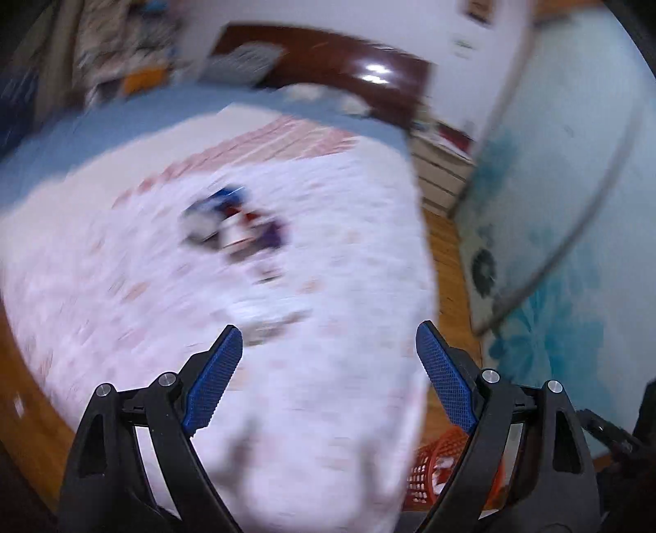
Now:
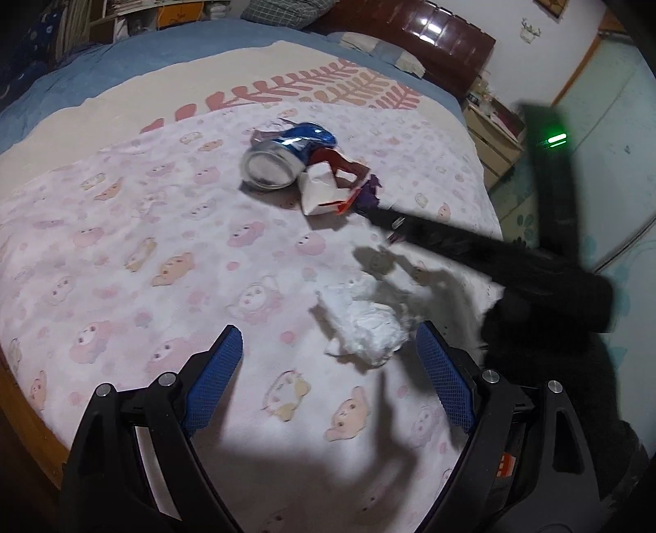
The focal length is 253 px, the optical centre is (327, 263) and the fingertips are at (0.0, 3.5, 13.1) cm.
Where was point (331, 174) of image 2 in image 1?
[241, 222]
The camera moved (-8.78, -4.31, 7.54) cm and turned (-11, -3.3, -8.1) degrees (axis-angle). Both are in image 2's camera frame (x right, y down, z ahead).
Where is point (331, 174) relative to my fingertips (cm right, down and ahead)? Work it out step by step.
Same point in image 1: (241, 222)
Lens distortion: too large to triangulate
Estimated depth: about 23.0 cm
Right of the camera: about 0.4 cm
Down from the camera: about -8.5 cm
From the fingertips = (right, down, depth) - fingertips = (0.4, -8.5, 23.0) - (0.0, 3.5, 13.1) = (0.4, -12.0, 9.9) cm
Is that point where the fingertips would close? no
